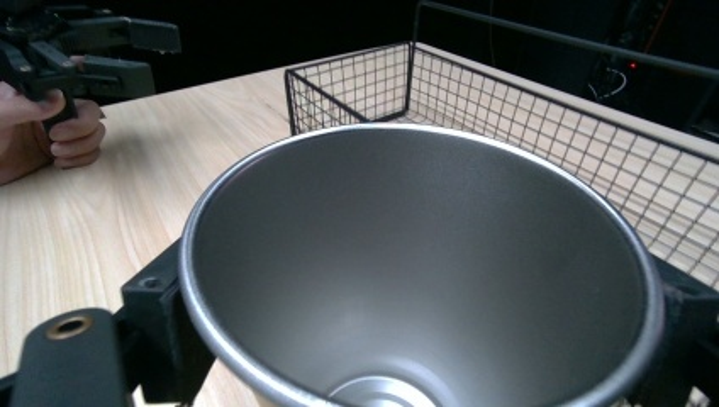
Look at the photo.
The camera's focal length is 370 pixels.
What depth does the camera see the spot at <416, 189> at, in inches?
approximately 4.3 in
Where along the depth axis is the spot at <112, 21>, counting from the camera, in inches?
approximately 12.4 in
Using depth, how far is the spot at <243, 387> from the spot at <131, 124>, in inches?
approximately 13.7 in
Which one is less deep in the scene, the spot at <575, 68> or the spot at <72, 116>?
the spot at <72, 116>
Is the distance from the camera to the spot at <131, 124> smaller than the distance from the camera to the spot at <243, 387>? Yes or no?
no
Kindly provide the distance between the spot at <575, 68> and the spot at <416, 189>. (in inches)
approximately 65.2 in
From where this photo was taken, how far away is the spot at <657, 239>, in inches?
approximately 10.4 in
